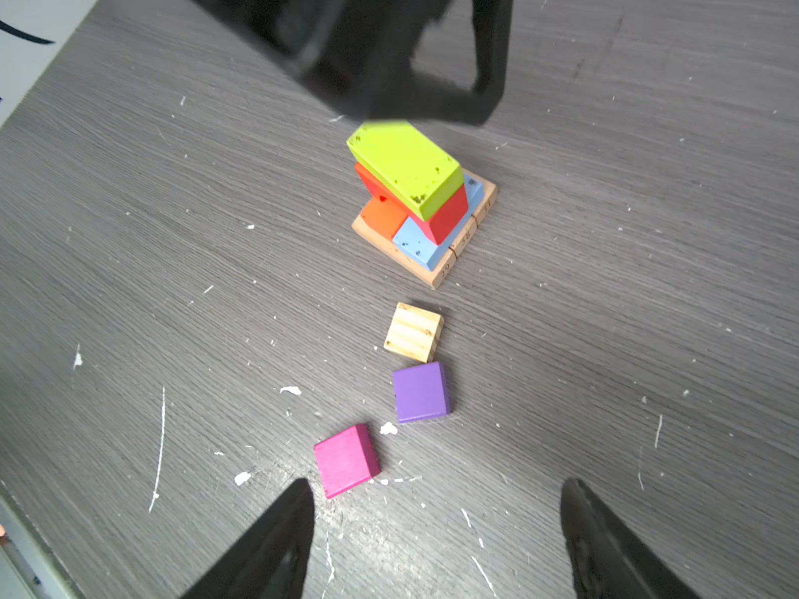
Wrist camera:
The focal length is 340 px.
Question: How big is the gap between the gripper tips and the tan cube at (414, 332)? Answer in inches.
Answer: ~4.8 inches

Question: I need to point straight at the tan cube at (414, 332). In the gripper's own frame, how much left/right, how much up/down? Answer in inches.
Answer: Left 0.5 inches, down 0.9 inches

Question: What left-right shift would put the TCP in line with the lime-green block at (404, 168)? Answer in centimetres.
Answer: Left 1.6 centimetres

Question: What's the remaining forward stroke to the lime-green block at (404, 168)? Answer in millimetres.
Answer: ~118 millimetres

